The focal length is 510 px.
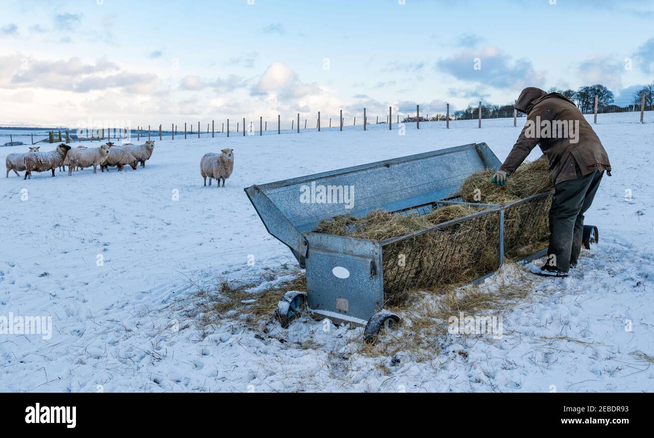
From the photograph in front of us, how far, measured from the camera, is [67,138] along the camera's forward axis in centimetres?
4050

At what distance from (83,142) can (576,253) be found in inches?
1908

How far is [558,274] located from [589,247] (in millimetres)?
1540

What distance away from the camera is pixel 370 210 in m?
6.27

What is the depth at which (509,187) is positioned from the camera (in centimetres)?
637

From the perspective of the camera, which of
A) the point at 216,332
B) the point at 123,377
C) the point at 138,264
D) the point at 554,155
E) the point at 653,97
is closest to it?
the point at 123,377

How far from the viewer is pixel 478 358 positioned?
3783 mm

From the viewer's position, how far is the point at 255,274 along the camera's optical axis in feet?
21.6

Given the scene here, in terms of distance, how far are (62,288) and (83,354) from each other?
221 cm

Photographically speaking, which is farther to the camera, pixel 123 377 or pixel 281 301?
pixel 281 301

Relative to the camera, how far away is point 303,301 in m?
5.07

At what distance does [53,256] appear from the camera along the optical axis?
7.84m

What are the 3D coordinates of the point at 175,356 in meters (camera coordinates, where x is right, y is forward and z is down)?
(-1.24, 4.19, 1.13)

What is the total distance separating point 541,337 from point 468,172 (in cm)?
413

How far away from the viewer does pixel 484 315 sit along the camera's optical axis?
4703 mm

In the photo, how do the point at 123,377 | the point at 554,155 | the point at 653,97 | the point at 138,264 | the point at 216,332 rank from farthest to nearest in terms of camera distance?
the point at 653,97
the point at 138,264
the point at 554,155
the point at 216,332
the point at 123,377

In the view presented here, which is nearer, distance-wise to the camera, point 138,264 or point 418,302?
point 418,302

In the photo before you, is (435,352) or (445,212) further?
(445,212)

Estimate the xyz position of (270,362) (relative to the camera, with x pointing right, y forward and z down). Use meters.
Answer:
(-0.45, 4.01, 1.13)

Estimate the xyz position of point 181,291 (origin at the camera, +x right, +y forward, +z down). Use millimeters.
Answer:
(-1707, 5992, 858)

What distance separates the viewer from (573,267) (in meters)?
6.12

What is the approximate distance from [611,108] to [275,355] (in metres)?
43.1

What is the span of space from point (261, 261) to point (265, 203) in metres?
2.32
